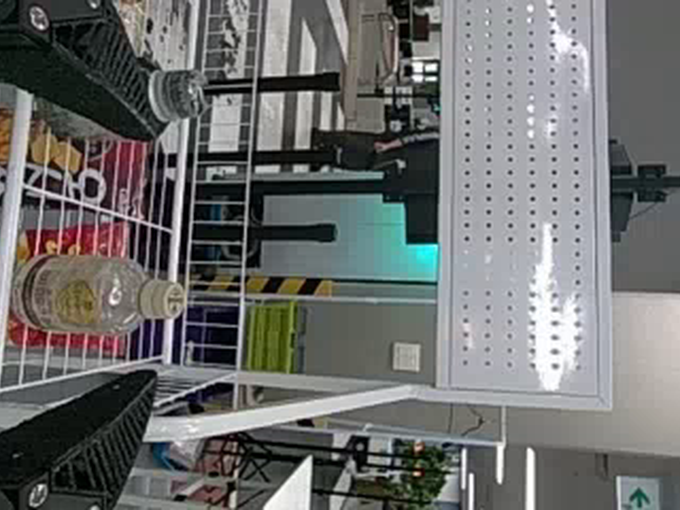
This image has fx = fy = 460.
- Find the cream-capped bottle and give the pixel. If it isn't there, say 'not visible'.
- <88, 294>
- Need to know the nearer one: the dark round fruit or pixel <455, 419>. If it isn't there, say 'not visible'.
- not visible
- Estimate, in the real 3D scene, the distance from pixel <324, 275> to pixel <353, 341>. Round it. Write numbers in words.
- Thirty-five centimetres
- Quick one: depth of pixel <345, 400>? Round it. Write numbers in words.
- Forty-five centimetres
